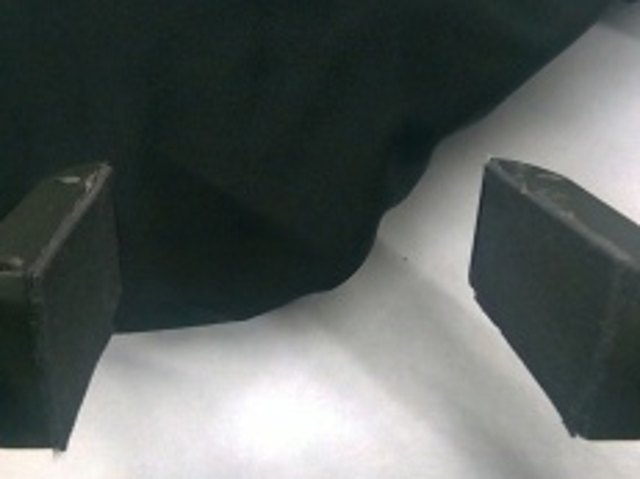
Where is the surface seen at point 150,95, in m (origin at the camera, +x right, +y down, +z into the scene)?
(-0.034, -0.029, 0.118)

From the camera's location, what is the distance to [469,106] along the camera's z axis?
0.410ft

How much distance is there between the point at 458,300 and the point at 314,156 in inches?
1.82

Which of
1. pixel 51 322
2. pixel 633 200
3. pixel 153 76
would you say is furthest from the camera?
pixel 633 200

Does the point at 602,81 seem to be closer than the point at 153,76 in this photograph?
No

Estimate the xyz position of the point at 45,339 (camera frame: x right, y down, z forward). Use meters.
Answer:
(-0.032, 0.012, 0.067)

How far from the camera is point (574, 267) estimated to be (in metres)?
0.081

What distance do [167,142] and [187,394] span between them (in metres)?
0.058

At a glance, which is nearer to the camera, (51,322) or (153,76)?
(51,322)

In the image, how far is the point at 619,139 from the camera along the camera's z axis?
0.145 m

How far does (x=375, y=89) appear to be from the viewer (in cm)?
11.9

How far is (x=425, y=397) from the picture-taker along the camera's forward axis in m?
0.129

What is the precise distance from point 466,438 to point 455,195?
0.179ft

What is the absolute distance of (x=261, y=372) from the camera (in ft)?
0.450

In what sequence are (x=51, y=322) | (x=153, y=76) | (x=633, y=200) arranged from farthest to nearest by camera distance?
(x=633, y=200)
(x=153, y=76)
(x=51, y=322)

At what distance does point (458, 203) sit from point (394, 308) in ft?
0.097

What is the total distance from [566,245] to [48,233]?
0.067 meters

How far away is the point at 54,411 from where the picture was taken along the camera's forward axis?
6.9cm

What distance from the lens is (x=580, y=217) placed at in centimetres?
8.3

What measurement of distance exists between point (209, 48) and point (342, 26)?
26 mm

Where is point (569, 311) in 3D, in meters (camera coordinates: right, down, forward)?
(0.032, 0.009, 0.082)

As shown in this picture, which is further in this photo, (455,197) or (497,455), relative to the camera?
(455,197)

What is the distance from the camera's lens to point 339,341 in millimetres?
137
